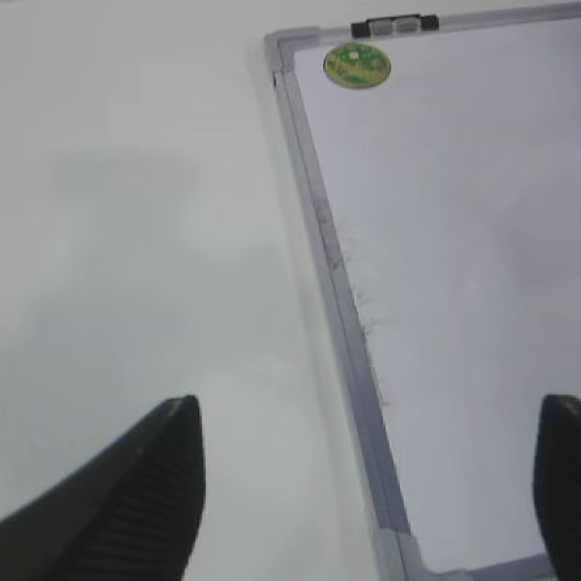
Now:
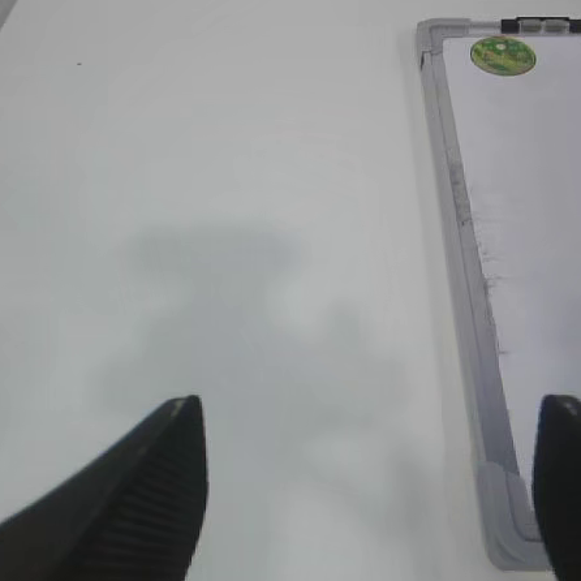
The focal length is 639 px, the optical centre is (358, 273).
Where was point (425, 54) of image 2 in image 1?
[275, 72]
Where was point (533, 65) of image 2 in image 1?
[388, 73]
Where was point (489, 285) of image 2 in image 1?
[366, 333]
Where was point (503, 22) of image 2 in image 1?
[353, 27]
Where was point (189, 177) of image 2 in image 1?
[33, 253]
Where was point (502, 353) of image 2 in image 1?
[385, 405]
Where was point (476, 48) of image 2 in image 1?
[328, 60]
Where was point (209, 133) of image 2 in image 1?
[49, 196]
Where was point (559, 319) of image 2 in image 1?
[437, 358]
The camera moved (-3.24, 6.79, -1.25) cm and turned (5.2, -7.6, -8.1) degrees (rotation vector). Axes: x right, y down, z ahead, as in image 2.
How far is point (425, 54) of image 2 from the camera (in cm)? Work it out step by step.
Same point in image 1: (275, 72)
Lens distortion: small
With the camera's turn undone = (275, 72) rotated by (-5.2, 7.6, 8.1) degrees = (385, 132)
Disparity in y = 132 − 54 = 78 px
Pixels from centre = 132 − 273 = -141 px
Depth = (focal length × move down − pixels from centre × move ahead) ÷ disparity = (639 × 6.79 − (-141) × (-1.25)) ÷ 78 = (4338.81 − 176.25) ÷ 78 = 4162.56 ÷ 78 = 53.4 cm
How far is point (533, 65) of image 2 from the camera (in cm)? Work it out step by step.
Same point in image 1: (388, 73)
Lens distortion: small
With the camera's turn undone = (388, 73) rotated by (-5.2, 7.6, 8.1) degrees = (496, 144)
Disparity in y = 144 − 65 = 79 px
Pixels from centre = 144 − 273 = -129 px
Depth = (focal length × move down − pixels from centre × move ahead) ÷ disparity = (639 × 6.79 − (-129) × (-1.25)) ÷ 79 = (4338.81 − 161.25) ÷ 79 = 4177.56 ÷ 79 = 52.9 cm
